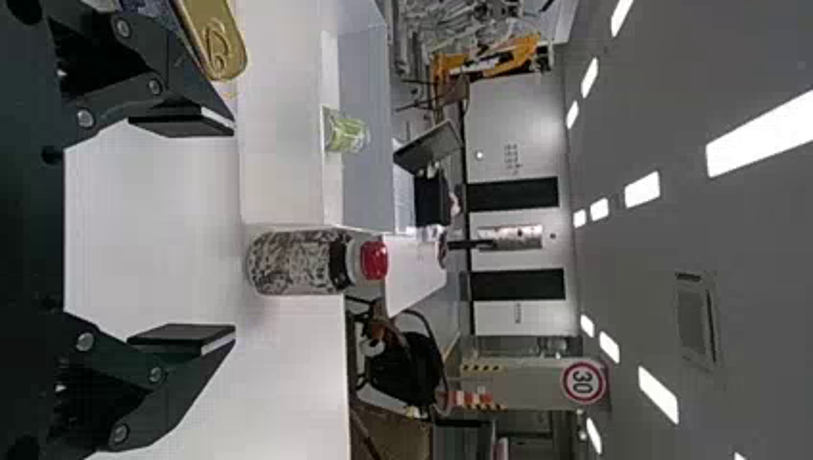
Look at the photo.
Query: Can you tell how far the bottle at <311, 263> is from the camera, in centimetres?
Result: roughly 38.8 centimetres
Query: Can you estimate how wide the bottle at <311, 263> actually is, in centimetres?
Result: roughly 6.0 centimetres
